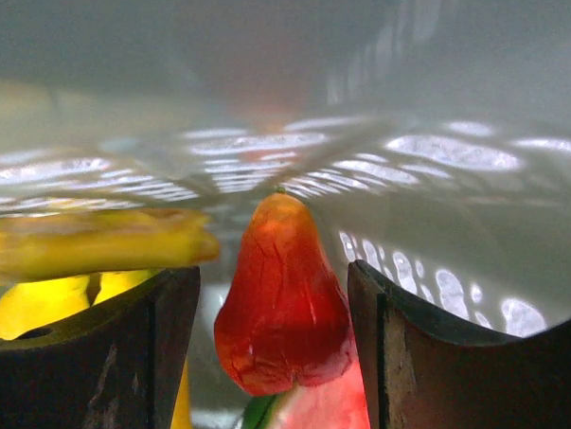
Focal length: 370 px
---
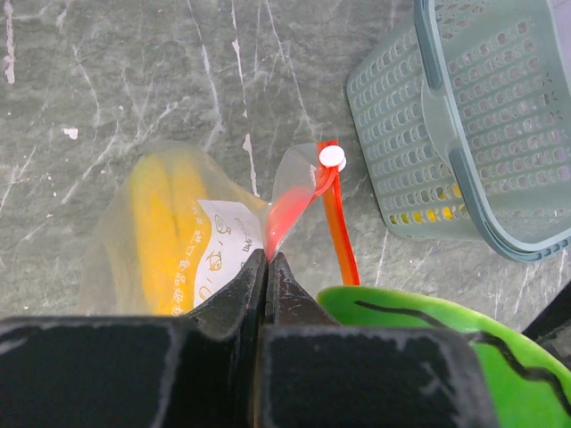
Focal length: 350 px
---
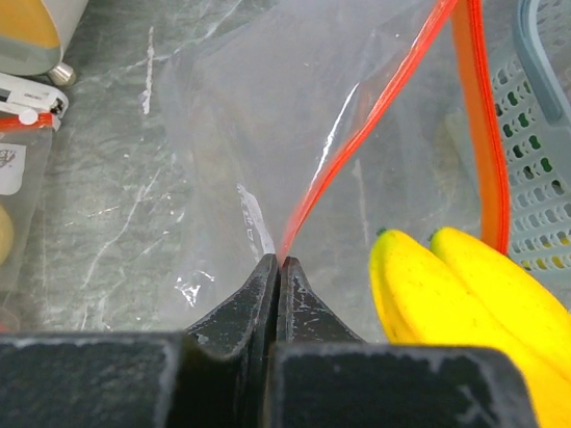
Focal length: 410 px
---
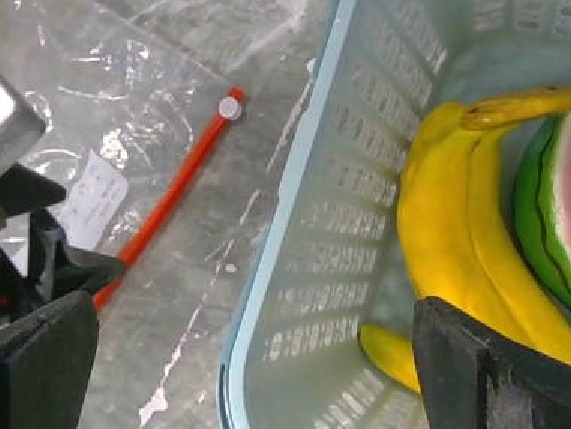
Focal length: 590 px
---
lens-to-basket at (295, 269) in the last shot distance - 0.275 m
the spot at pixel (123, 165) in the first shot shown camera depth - 0.166 m
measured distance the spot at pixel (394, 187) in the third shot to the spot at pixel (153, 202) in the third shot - 0.256 m
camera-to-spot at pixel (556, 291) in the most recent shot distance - 0.333 m
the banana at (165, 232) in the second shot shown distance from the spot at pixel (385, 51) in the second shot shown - 0.299 m
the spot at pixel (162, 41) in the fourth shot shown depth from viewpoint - 0.483 m
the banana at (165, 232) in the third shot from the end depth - 0.349 m
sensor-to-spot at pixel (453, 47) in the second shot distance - 0.446 m
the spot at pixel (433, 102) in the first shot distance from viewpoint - 0.188 m
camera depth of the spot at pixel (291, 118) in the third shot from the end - 0.432 m
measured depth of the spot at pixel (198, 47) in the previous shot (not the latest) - 0.453 m
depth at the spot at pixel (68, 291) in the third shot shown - 0.376 m
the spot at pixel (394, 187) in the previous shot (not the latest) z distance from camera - 0.449 m
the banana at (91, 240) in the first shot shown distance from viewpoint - 0.130 m
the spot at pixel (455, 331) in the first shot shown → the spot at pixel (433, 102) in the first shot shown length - 0.147 m
